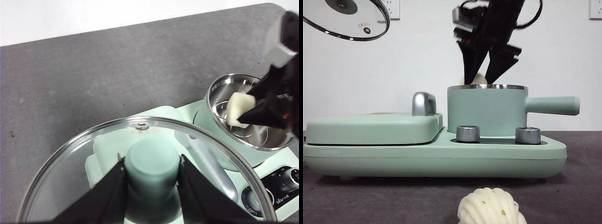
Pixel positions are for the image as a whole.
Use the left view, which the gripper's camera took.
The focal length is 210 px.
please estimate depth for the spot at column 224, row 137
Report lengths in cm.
33.2 cm.
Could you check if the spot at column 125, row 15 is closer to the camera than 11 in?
No.
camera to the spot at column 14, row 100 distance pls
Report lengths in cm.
46.5 cm.
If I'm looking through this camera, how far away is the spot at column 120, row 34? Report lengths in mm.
653 mm.
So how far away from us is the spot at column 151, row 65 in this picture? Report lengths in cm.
58.7 cm.
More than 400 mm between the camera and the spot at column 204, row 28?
Yes.
